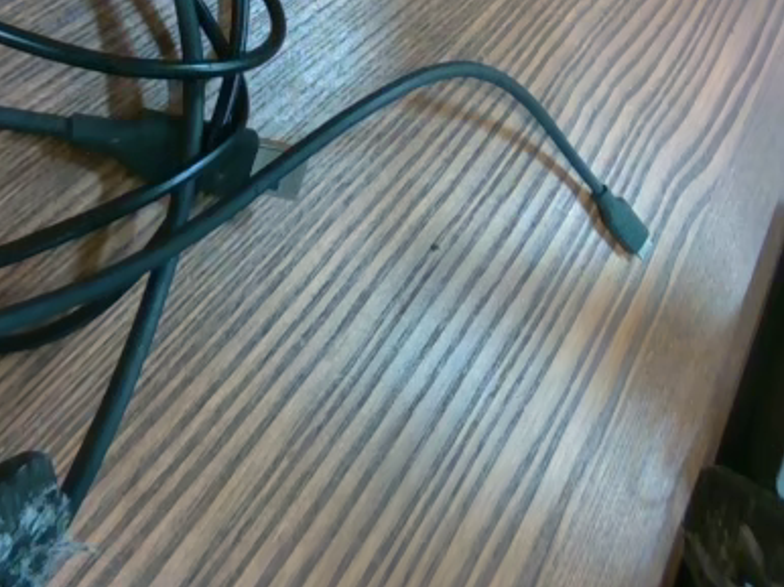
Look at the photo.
the small plug at (618, 216) horizontal side vs hand = right
remaining end effector advance to the small plug at (618, 216) (inches) = 7
